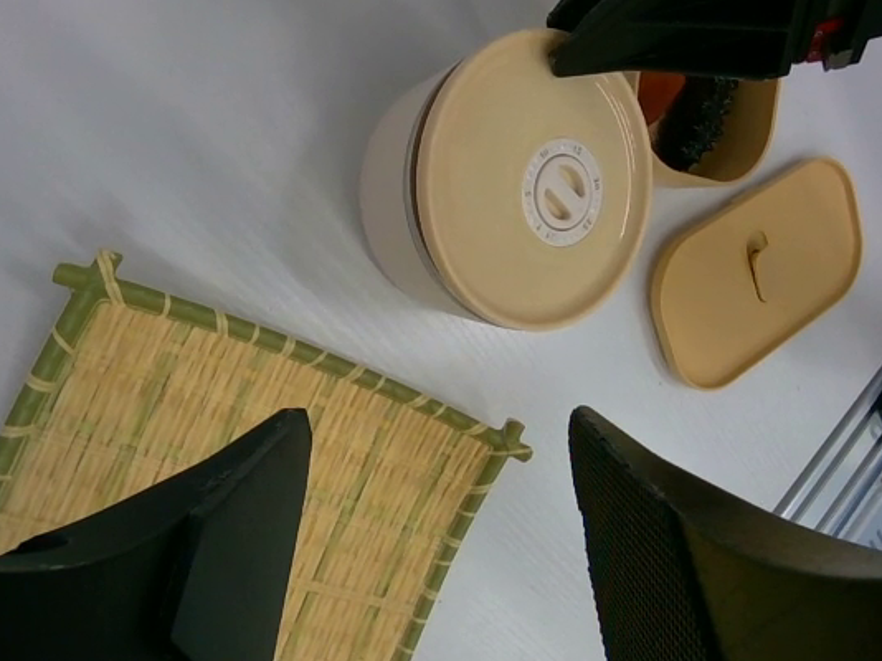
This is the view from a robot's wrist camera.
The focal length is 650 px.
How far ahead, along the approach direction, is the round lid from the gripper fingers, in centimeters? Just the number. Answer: 12.9
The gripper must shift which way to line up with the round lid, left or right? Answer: right
